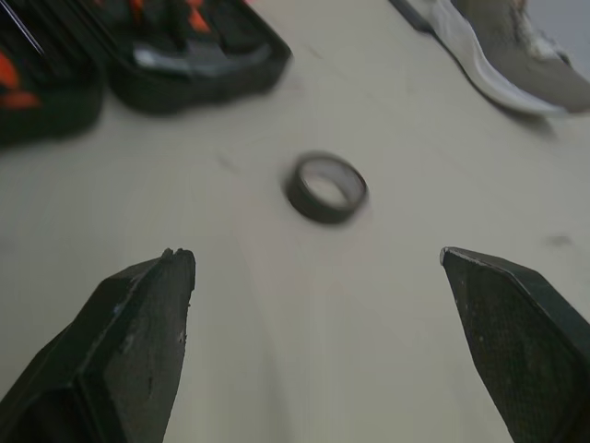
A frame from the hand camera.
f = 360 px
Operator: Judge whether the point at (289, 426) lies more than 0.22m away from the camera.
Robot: No.
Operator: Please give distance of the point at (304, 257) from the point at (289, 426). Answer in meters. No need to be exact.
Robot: 0.08
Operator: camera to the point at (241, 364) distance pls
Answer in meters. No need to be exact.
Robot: 0.16
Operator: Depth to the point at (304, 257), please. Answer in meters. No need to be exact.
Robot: 0.20
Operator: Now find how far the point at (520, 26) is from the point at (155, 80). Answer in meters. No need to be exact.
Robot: 0.44
